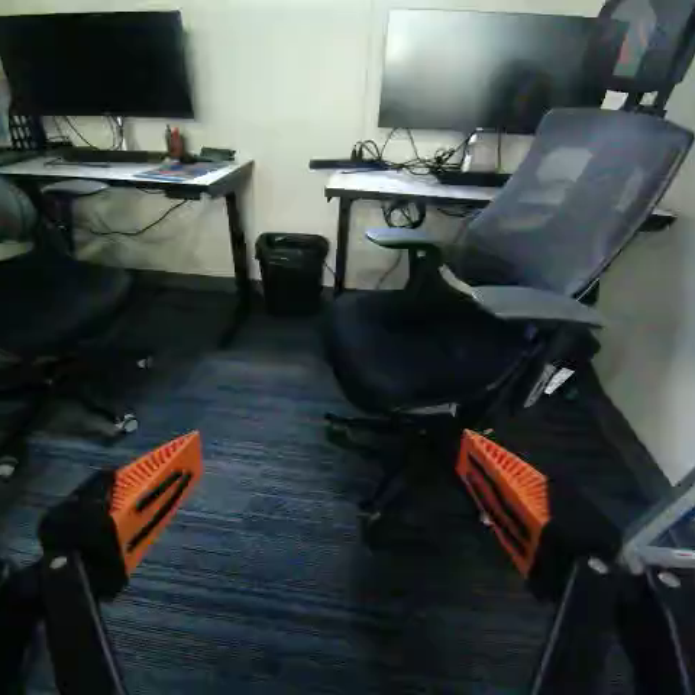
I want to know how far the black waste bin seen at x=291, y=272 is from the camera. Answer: 183.8 cm
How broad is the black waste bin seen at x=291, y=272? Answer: 32.9 cm
